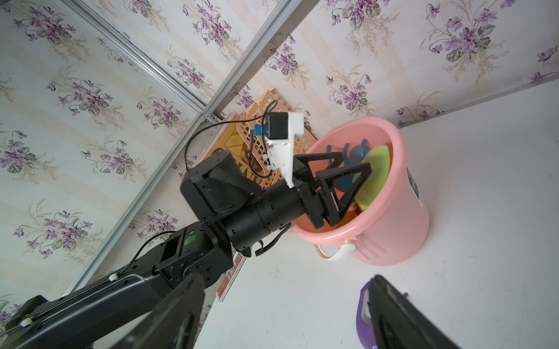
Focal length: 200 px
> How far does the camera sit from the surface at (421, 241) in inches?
approximately 12.8 inches
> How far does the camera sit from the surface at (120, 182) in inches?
approximately 25.2 inches
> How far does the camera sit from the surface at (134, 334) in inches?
approximately 2.4 inches
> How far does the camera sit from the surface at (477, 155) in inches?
approximately 13.7 inches
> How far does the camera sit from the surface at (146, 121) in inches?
approximately 27.8 inches
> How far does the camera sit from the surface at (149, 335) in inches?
approximately 2.5 inches
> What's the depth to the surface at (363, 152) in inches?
approximately 13.9 inches
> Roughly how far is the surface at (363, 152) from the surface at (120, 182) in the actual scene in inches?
approximately 29.0 inches
